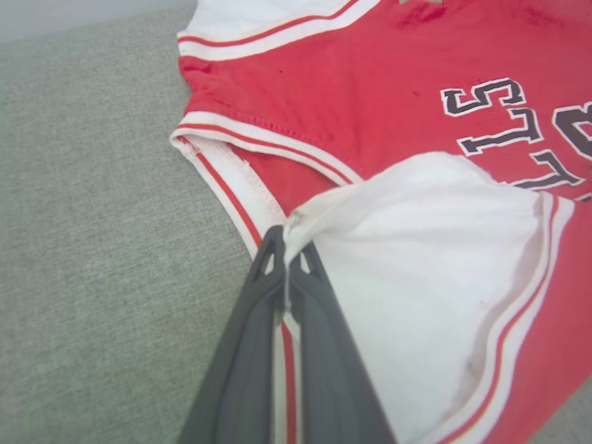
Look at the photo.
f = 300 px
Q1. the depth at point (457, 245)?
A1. Roughly 13.8 cm

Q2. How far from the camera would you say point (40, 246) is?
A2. Roughly 13.8 cm

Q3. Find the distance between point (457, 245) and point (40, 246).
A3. Roughly 19.2 cm

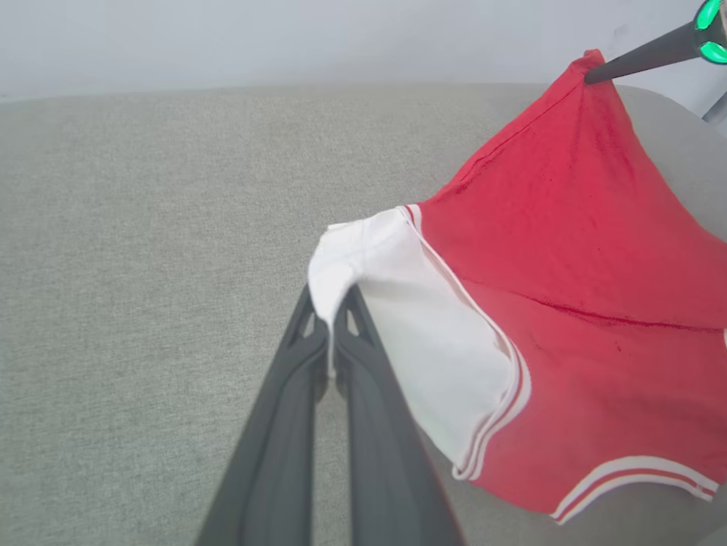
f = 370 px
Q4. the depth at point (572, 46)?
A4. Roughly 72.7 cm

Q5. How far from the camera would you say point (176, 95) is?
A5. Roughly 39.7 cm

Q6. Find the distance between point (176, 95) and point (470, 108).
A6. Roughly 34.3 cm

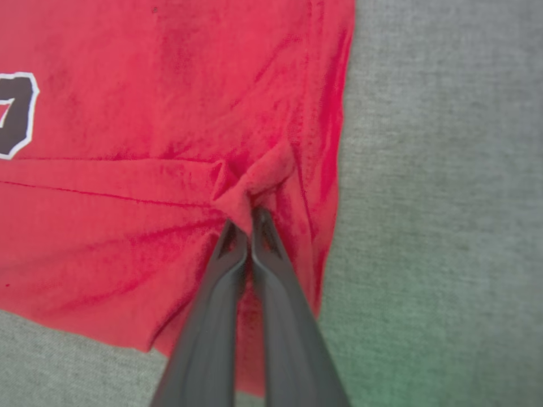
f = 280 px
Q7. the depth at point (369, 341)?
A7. Roughly 9.4 cm

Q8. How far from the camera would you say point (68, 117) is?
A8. Roughly 11.7 cm

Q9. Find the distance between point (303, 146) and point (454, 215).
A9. Roughly 5.5 cm

